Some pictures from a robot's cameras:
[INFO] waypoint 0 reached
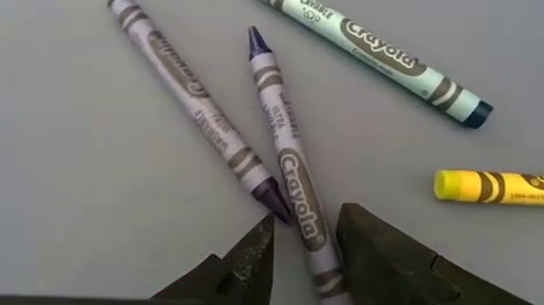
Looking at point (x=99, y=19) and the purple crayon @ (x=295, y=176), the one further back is point (x=99, y=19).
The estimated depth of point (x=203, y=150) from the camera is 11.5 cm.
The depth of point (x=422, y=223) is 10.7 cm.
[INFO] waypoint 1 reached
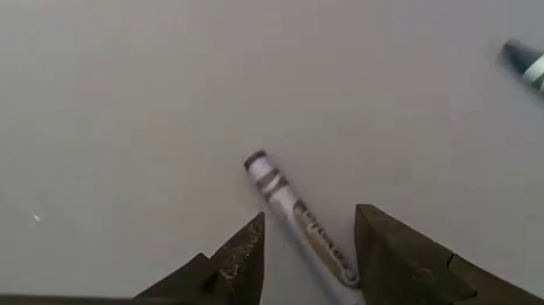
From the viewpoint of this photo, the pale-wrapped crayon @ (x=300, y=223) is 11.3 cm away.
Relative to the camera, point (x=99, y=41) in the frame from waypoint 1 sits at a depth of 14.5 cm.
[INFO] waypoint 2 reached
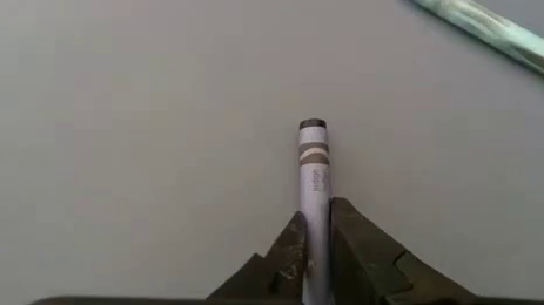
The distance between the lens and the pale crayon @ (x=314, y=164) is 10.3 cm.
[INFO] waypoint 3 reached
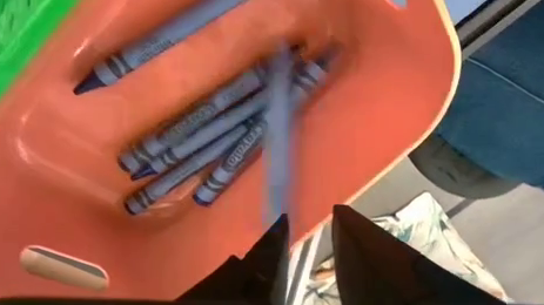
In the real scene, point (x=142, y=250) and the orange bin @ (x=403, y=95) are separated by 12.7 cm, point to point.
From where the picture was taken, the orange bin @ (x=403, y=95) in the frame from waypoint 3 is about 13.7 cm away.
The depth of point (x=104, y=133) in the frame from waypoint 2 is 11.7 cm.
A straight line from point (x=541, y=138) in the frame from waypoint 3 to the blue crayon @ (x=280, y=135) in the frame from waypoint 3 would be 49.4 cm long.
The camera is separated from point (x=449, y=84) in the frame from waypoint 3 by 12.3 cm.
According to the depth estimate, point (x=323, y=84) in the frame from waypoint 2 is 11.5 cm from the camera.
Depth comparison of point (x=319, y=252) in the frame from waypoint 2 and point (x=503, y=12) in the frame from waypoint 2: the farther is point (x=503, y=12) in the frame from waypoint 2.
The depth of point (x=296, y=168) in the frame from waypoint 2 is 10.8 cm.
